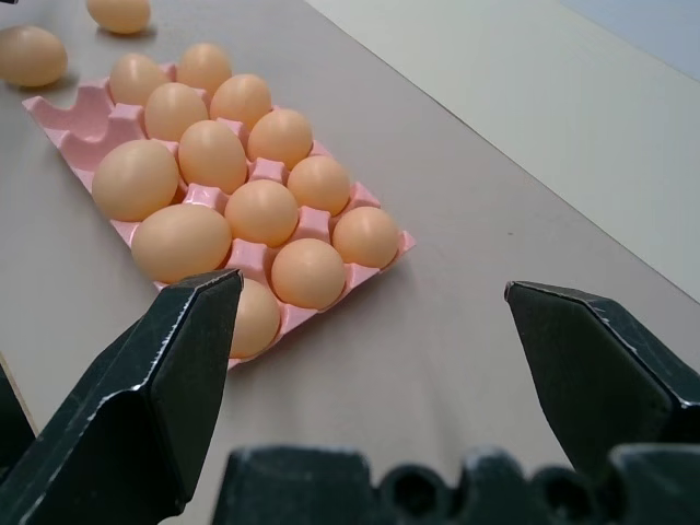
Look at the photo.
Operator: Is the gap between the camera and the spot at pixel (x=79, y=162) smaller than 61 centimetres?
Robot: Yep.
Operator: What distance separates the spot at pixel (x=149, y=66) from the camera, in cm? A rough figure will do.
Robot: 30 centimetres.
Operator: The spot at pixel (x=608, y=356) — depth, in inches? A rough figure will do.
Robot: It's about 3 inches away.
